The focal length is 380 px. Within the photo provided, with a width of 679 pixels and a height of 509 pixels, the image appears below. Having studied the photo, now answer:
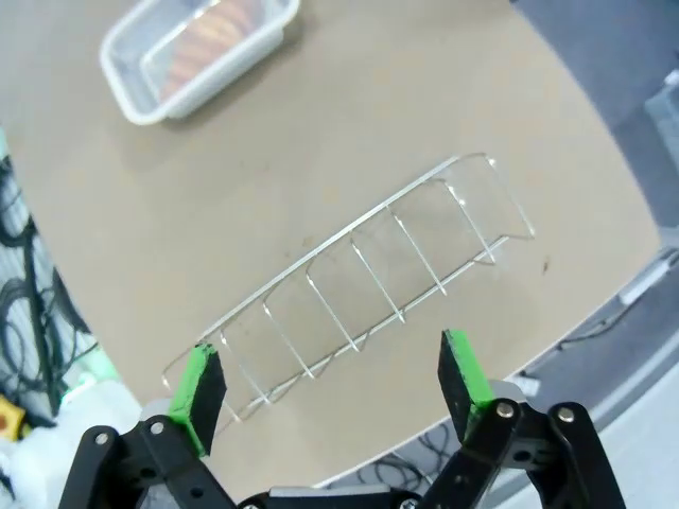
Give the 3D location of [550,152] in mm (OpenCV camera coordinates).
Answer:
(200, -106, 321)

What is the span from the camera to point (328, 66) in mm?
335

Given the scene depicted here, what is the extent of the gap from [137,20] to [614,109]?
147.1cm

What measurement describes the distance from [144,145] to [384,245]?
0.271 metres

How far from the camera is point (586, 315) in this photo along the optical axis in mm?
333

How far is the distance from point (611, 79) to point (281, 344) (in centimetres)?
147.9

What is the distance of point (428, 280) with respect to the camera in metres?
0.346

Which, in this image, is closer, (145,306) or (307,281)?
(307,281)

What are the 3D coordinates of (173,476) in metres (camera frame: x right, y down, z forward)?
(-0.039, 0.050, 0.075)

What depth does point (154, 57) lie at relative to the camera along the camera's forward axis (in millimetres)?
350

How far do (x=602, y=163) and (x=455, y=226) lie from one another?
17.1 centimetres

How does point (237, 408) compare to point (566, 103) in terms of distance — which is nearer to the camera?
point (566, 103)

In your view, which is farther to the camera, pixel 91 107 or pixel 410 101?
pixel 91 107

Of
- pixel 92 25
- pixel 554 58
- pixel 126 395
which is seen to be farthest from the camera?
pixel 126 395

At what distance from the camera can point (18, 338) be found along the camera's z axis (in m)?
0.582

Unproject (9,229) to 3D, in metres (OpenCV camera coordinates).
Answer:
(-0.642, -0.065, 0.552)

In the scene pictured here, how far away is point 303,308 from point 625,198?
346mm

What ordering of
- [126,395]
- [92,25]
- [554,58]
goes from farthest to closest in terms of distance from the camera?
[126,395], [92,25], [554,58]

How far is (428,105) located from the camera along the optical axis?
0.329 meters

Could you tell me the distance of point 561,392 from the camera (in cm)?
122.6

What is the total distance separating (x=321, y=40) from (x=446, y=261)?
0.794 feet

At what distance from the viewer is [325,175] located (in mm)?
347

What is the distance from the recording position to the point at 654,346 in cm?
116.3
